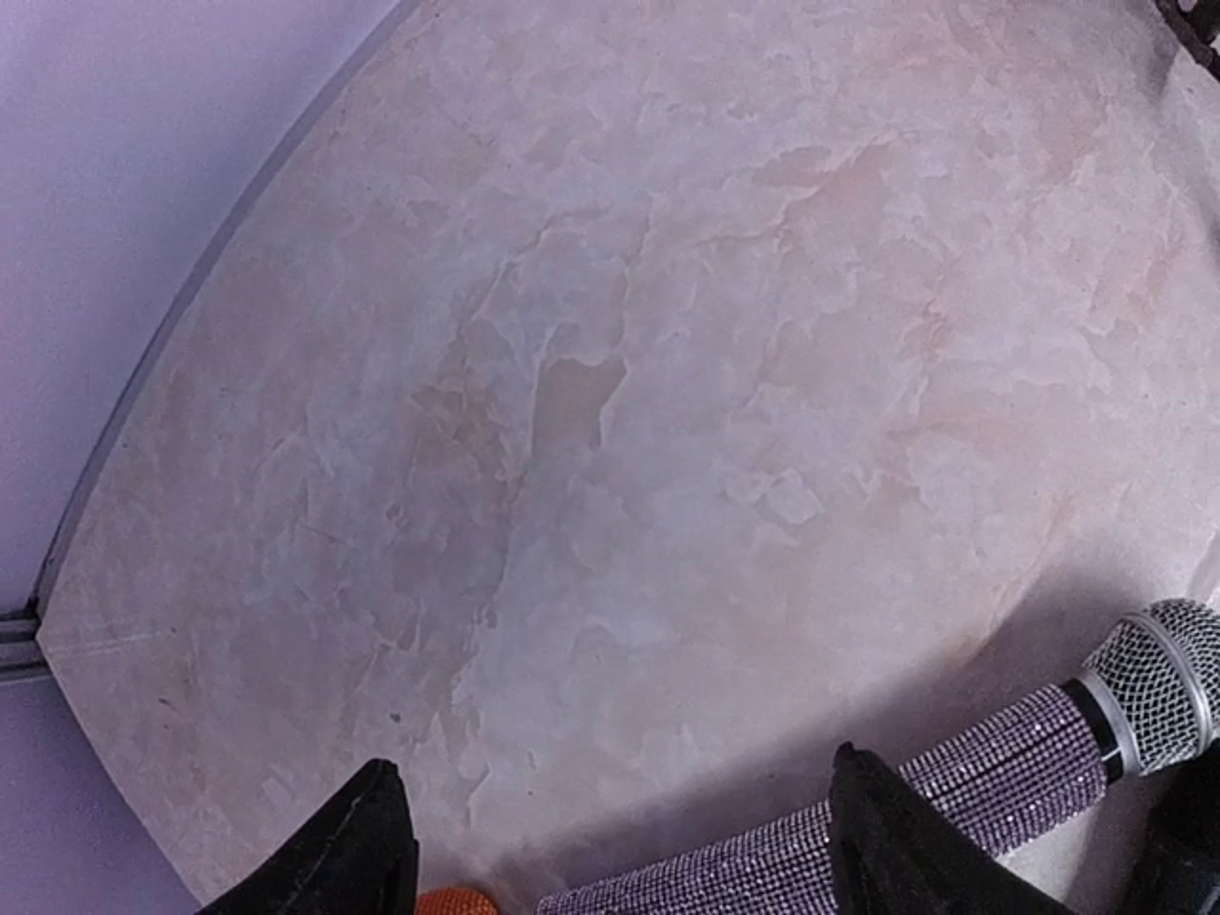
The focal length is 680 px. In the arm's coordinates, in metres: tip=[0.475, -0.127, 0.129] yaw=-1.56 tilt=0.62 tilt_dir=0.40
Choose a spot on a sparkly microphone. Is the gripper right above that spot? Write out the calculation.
Sparkly microphone: at (1032, 767)
Where the gripper would land: (715, 657)
Gap right in the image ~ 0.093 m
Gap up in the image ~ -0.028 m
Image right, in the arm's axes = (cos(yaw), sin(yaw)) = (cos(-1.56), sin(-1.56)) = (0.011, -1.000)
Image up, in the arm's axes = (-sin(yaw), cos(yaw)) = (1.000, 0.011)
Move = gap right * image right + gap up * image up = 0.093 * (0.011, -1.000) + (-0.028) * (1.000, 0.011) = (-0.027, -0.093) m
Target = tip + move = (0.475, -0.127) + (-0.027, -0.093) = (0.448, -0.220) m
Length of the move = sqrt((-0.027)**2 + (-0.093)**2) = 0.097 m
Lined up (within 0.02 m)? 0.097 >= 0.02, so no
